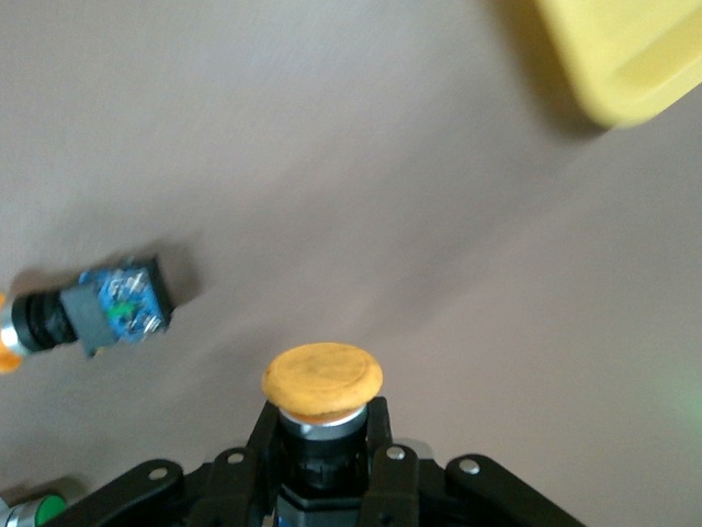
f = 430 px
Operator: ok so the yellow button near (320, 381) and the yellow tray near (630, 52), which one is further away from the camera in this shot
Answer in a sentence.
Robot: The farther one is the yellow tray.
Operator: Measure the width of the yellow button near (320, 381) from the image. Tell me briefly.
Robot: About 1.4 in, judging by the image.
